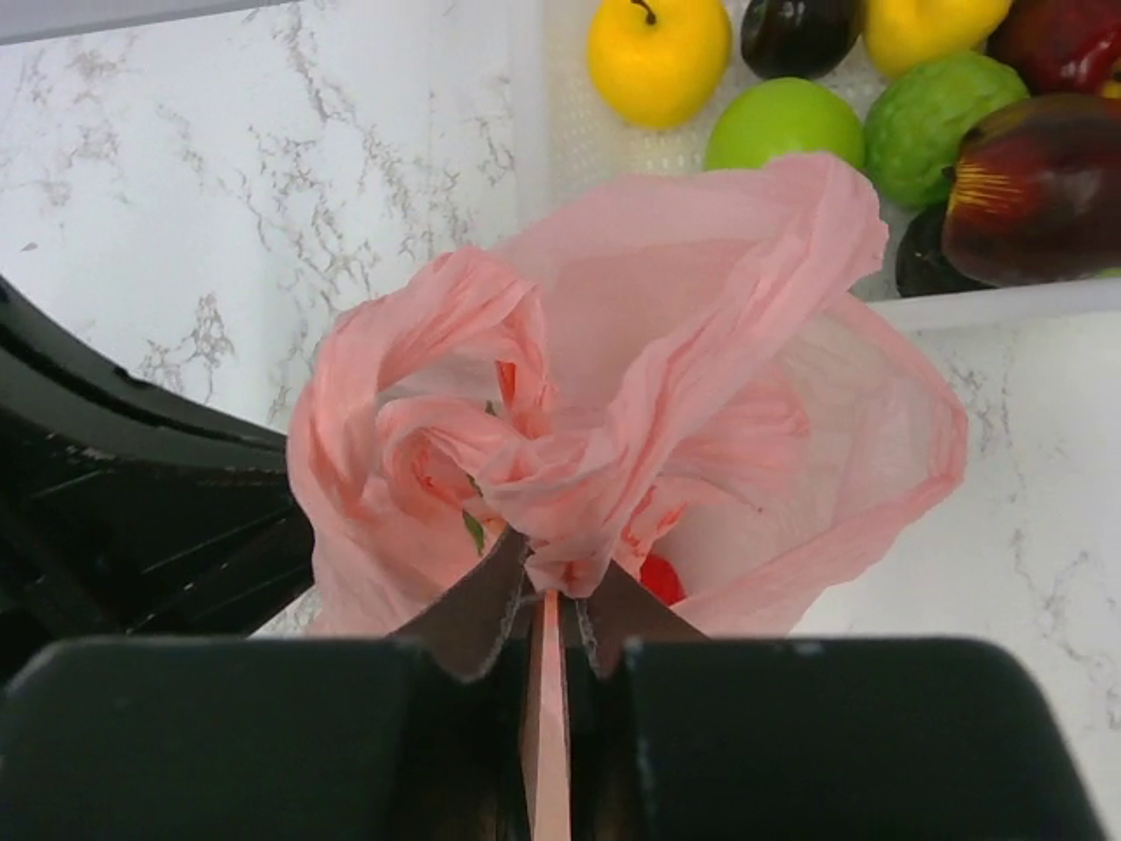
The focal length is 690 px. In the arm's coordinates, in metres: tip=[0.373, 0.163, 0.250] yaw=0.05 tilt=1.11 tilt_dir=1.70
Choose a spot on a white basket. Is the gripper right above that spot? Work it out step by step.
White basket: at (573, 144)
Where the gripper would land: (621, 560)
Gap right in the image ~ -0.013 m
Gap up in the image ~ 0.213 m
Image right, in the arm's axes = (cos(yaw), sin(yaw)) = (cos(0.05), sin(0.05)) = (0.999, 0.050)
Image up, in the arm's axes = (-sin(yaw), cos(yaw)) = (-0.050, 0.999)
Move = gap right * image right + gap up * image up = -0.013 * (0.999, 0.050) + 0.213 * (-0.050, 0.999) = (-0.024, 0.212) m
New position = tip + move = (0.373, 0.163) + (-0.024, 0.212) = (0.349, 0.375) m
Distance to move = sqrt((-0.024)**2 + 0.212**2) = 0.213 m
Lined up (within 0.02 m)? 0.213 >= 0.02, so no
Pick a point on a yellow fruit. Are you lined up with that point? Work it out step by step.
Yellow fruit: at (655, 51)
Where the gripper would land: (621, 560)
Gap right in the image ~ 0.032 m
Gap up in the image ~ 0.258 m
Image right, in the arm's axes = (cos(yaw), sin(yaw)) = (cos(0.05), sin(0.05)) = (0.999, 0.050)
Image up, in the arm's axes = (-sin(yaw), cos(yaw)) = (-0.050, 0.999)
Move = gap right * image right + gap up * image up = 0.032 * (0.999, 0.050) + 0.258 * (-0.050, 0.999) = (0.019, 0.259) m
New position = tip + move = (0.373, 0.163) + (0.019, 0.259) = (0.392, 0.422) m
Distance to move = sqrt(0.019**2 + 0.259**2) = 0.260 m
Lined up (within 0.02 m)? 0.260 >= 0.02, so no
